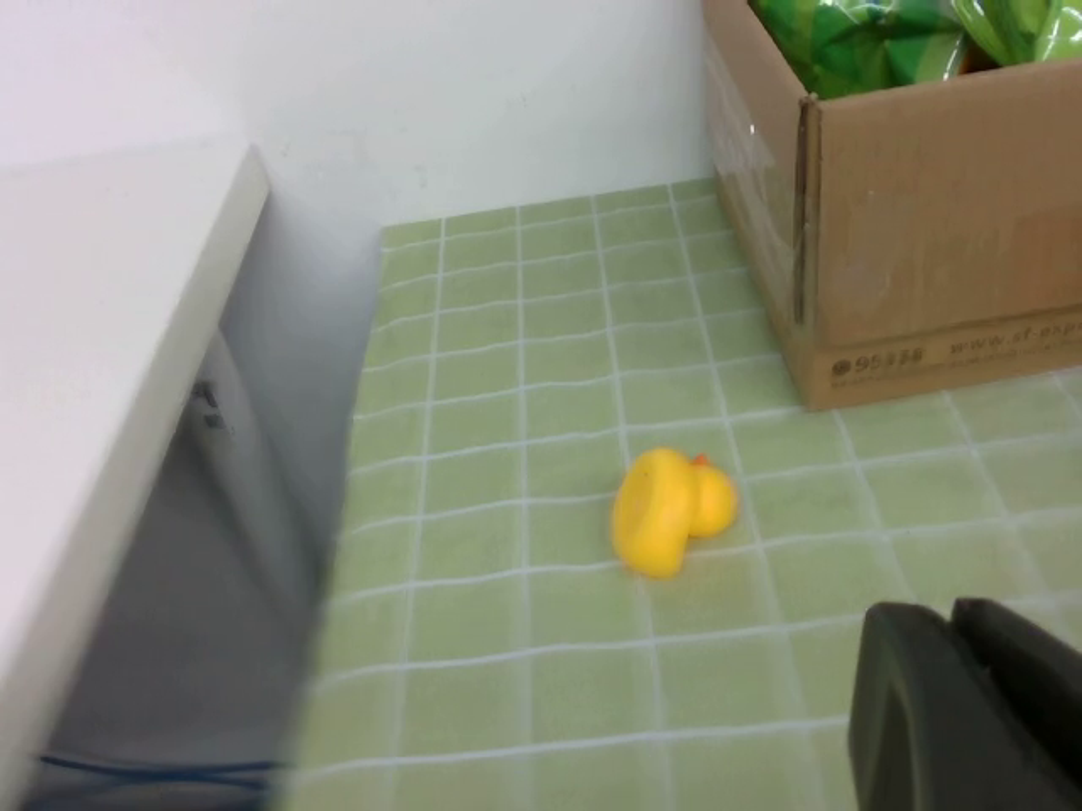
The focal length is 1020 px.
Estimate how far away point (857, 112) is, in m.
0.369
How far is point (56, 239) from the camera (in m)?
0.578
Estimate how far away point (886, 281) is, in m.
0.418
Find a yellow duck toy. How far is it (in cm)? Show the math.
Location: (673, 499)
Edge pixels: (619, 556), (710, 465)
Span in pixels = √((710 - 619)² + (556 - 465)²) = 129 px
Real span ≈ 5.3 cm
Depth = focal length · real span / span in pixels = 1020 · 5.3 / 129 = 41.9 cm
